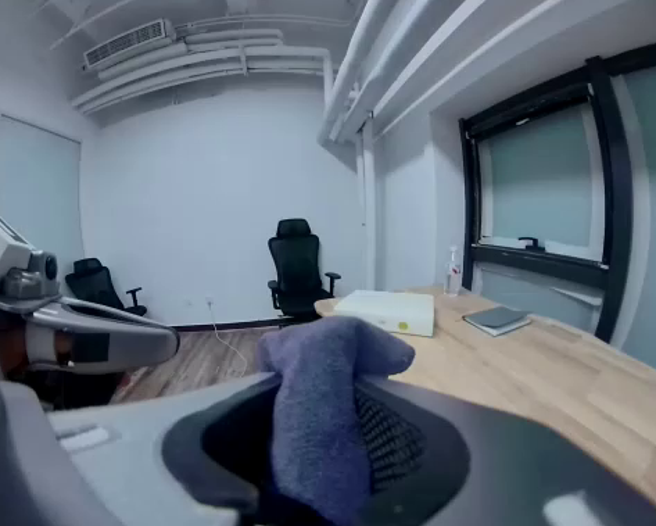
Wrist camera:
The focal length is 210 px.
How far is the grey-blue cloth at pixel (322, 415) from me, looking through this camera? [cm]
Roughly 7.3cm
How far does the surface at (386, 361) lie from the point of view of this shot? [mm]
Roughly 102mm
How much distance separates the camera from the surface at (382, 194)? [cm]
Roughly 198.8cm
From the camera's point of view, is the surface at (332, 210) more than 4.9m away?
No
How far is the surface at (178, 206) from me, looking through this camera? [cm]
Roughly 189.1cm
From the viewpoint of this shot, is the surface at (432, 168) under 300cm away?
Yes
